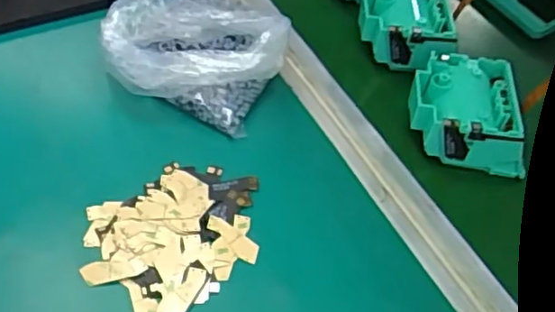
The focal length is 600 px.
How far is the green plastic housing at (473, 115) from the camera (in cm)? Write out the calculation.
Edges: (464, 54), (464, 168)
Real span ≈ 7.9 cm
Apparent span = 168 - 54 = 114 px
Depth = focal length * real span / apparent span = 600 * 7.9 / 114 = 41.6 cm
